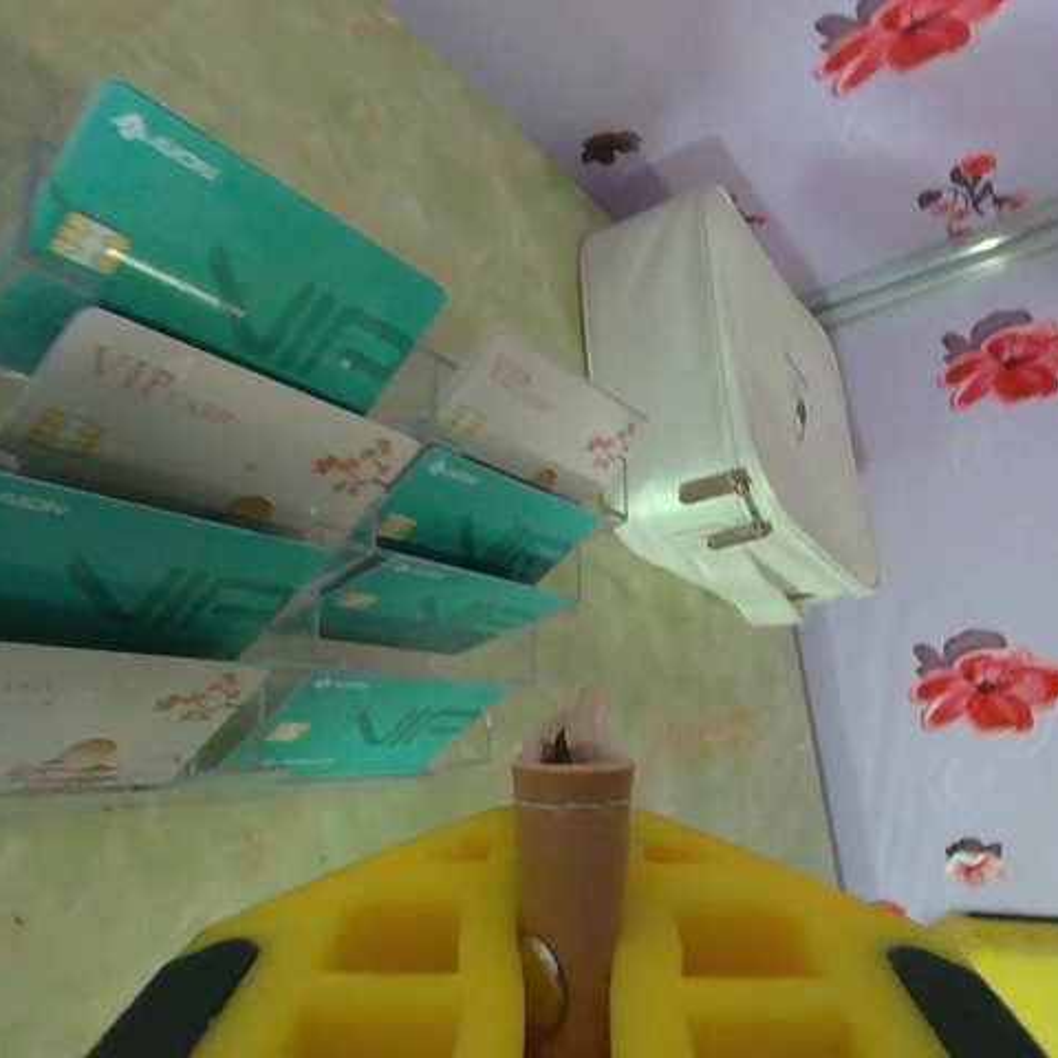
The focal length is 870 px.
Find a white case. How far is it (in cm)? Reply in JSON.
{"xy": [746, 505], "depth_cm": 45.8}
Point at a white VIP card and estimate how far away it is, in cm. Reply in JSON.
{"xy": [128, 413], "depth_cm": 16.5}
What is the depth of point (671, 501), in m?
0.471
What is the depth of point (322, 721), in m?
0.246
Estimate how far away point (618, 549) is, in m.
0.501
